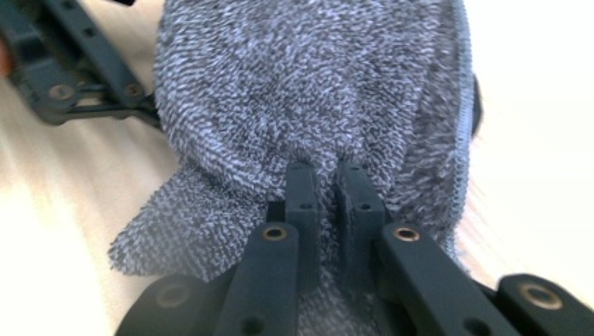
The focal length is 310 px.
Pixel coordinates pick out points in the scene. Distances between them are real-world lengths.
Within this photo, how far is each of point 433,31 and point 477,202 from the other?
8.6 centimetres

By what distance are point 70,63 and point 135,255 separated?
7.5 cm

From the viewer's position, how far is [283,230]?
0.071m

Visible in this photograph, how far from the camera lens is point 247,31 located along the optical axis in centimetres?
12.9

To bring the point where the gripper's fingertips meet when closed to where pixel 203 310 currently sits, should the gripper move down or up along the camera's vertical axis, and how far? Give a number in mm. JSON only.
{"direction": "down", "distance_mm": 19}

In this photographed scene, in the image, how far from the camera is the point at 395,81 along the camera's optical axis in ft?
0.441

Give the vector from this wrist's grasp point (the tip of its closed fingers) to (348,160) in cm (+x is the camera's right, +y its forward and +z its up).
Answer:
(1.0, 0.1, 0.9)

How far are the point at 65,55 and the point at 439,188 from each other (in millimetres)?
144

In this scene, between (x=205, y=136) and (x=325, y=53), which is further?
(x=325, y=53)

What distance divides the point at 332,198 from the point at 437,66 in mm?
82

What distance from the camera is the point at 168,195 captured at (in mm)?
105

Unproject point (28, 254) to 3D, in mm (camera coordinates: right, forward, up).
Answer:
(-113, 128, -37)

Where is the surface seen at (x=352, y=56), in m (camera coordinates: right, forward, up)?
(0.026, 0.140, 0.051)

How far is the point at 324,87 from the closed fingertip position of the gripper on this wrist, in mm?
44

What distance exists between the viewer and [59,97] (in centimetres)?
10.0

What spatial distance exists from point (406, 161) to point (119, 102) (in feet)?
0.368

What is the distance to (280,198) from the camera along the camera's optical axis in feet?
0.333

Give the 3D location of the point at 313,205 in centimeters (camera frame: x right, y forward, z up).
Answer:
(0.4, 7.9, -1.0)

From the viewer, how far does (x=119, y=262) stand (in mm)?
93

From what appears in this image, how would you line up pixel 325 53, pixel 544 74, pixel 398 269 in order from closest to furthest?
pixel 398 269 → pixel 325 53 → pixel 544 74

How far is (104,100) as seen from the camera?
11.5 cm

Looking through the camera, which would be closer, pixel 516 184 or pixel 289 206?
pixel 289 206

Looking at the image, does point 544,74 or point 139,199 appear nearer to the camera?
point 139,199

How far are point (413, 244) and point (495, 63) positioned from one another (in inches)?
7.19

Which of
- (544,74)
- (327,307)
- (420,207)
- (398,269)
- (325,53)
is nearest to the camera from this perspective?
(398,269)

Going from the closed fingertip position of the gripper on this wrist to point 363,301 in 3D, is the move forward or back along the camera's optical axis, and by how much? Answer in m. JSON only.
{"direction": "back", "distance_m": 0.025}

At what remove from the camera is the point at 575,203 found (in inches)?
5.99
